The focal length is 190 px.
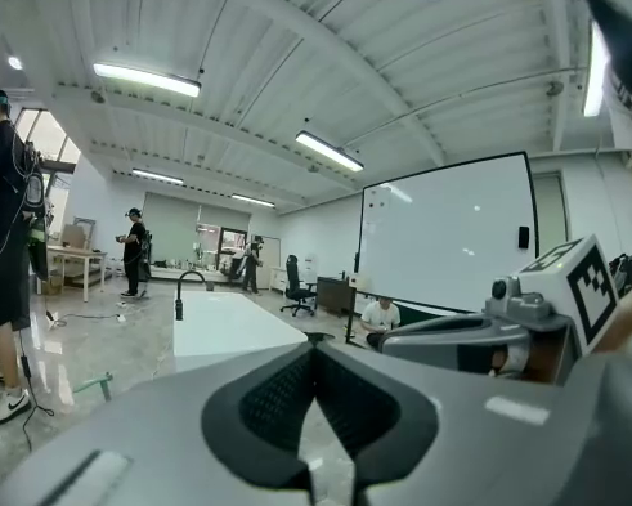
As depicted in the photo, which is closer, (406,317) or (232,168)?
(406,317)

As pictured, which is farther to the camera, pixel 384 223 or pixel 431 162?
pixel 431 162

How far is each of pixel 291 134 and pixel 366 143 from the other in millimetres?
1027

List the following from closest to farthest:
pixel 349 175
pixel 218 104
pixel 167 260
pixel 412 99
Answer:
pixel 412 99 → pixel 218 104 → pixel 349 175 → pixel 167 260

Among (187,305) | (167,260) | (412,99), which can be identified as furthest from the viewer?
(167,260)

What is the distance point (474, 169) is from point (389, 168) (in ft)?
7.801

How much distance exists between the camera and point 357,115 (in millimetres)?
1915

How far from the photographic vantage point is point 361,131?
7.205 ft

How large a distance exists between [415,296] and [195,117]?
2.987 m

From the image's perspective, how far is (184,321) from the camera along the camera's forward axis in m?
0.955

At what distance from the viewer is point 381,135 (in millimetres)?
2213

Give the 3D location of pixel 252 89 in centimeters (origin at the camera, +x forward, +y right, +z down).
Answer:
(163.0, -66.0, -171.5)

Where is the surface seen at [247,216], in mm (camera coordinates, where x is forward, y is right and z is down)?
(4920, -1799, -954)

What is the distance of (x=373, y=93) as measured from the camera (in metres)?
1.396

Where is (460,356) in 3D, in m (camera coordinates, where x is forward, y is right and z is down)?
(0.100, 0.094, 0.067)

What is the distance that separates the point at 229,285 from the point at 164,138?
11.803ft

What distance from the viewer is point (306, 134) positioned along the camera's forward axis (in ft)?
6.424

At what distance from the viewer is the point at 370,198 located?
4.524 ft

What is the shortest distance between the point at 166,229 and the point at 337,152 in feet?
14.288

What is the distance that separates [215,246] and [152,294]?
6.479 feet

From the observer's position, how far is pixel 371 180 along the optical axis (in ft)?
11.585

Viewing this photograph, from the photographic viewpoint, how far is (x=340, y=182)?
346.3 centimetres

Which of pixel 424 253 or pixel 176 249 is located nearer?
pixel 424 253
